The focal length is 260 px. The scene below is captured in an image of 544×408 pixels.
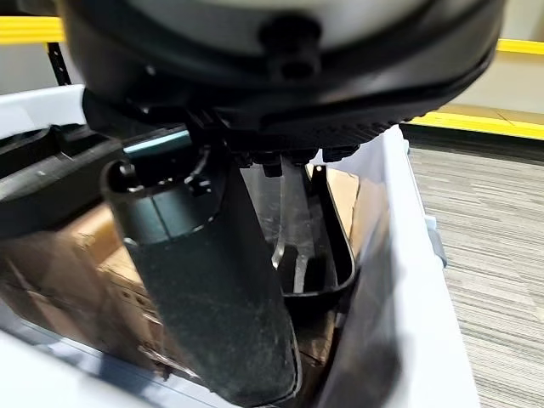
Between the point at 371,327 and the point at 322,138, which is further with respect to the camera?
the point at 371,327

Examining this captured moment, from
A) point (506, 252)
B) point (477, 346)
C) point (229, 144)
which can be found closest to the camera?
point (229, 144)

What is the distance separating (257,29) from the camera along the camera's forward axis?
0.041 m

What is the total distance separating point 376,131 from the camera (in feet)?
0.226

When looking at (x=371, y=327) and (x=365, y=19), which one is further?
(x=371, y=327)

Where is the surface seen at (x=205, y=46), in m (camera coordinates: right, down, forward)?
(-0.011, -0.028, 0.043)

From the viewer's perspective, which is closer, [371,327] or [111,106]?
[111,106]

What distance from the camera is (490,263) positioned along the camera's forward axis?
72.0 centimetres

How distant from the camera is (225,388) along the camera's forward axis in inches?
3.22

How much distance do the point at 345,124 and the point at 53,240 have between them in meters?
0.224

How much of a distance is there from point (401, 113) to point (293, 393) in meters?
0.101

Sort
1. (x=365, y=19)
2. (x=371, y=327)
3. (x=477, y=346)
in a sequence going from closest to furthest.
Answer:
1. (x=365, y=19)
2. (x=371, y=327)
3. (x=477, y=346)

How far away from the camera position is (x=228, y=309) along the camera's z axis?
65mm

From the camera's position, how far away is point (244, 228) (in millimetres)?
63

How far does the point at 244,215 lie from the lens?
2.50 inches

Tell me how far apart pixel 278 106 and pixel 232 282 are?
4.1 cm

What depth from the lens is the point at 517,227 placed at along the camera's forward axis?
83.8cm

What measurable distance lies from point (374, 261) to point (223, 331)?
0.078 metres

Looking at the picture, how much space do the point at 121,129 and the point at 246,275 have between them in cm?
4.5

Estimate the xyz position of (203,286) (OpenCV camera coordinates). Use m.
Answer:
(-0.016, 0.017, 0.060)

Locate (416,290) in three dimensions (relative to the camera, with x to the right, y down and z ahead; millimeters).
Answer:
(41, 21, 72)

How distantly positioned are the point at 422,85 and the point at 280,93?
1.13 inches

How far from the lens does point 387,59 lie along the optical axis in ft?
0.151
